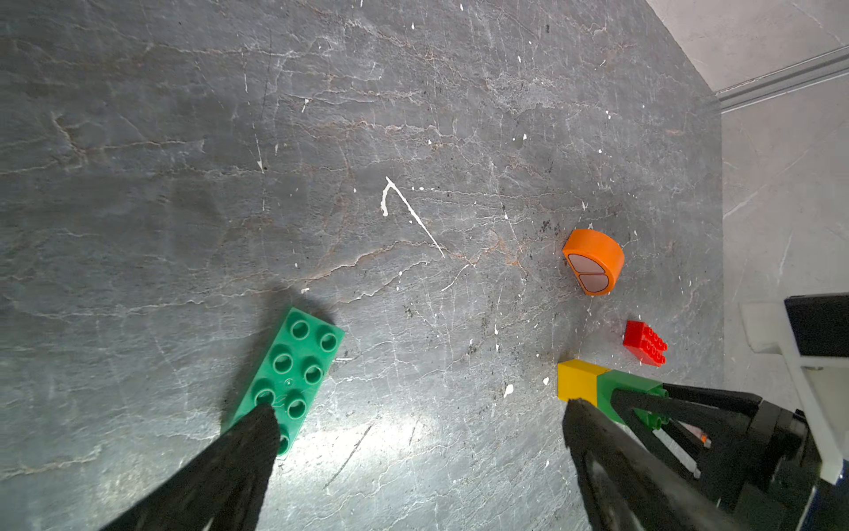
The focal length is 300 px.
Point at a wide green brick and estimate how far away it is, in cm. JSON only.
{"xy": [291, 376], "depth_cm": 14.9}
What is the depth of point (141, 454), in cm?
13.2
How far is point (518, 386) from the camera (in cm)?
26.5
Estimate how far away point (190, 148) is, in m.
0.146
